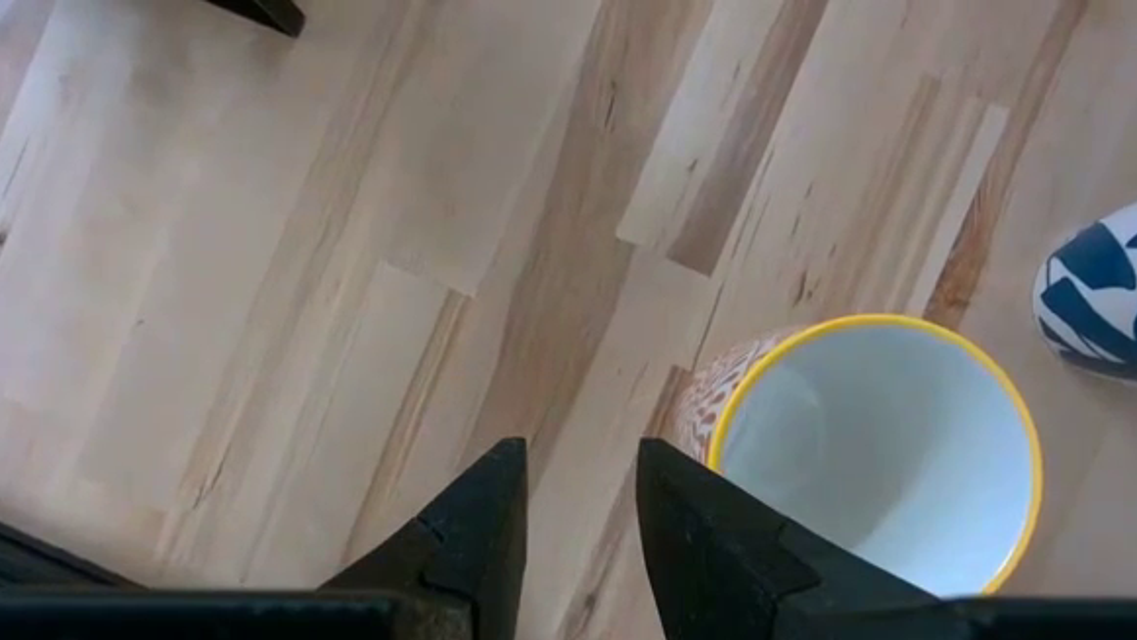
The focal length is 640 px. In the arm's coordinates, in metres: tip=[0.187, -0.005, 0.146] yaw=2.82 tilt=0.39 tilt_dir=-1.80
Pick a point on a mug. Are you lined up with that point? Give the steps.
Mug: at (1096, 276)
Going straight down, the gripper lands at: (572, 418)
Offset right in the picture ~ 0.189 m
Offset up in the picture ~ 0.052 m
Picture right, in the arm's axes = (cos(yaw), sin(yaw)) = (cos(2.82), sin(2.82)) = (-0.949, 0.316)
Picture up, in the arm's axes = (-sin(yaw), cos(yaw)) = (-0.316, -0.949)
Move = offset right * picture right + offset up * picture up = 0.189 * (-0.949, 0.316) + 0.052 * (-0.316, -0.949) = (-0.196, 0.010) m
Goal = tip + move = (0.187, -0.005) + (-0.196, 0.010) = (-0.009, 0.005) m
Distance to move = sqrt((-0.196)**2 + 0.010**2) = 0.196 m
Lined up (within 0.02 m)? 0.196 >= 0.02, so no
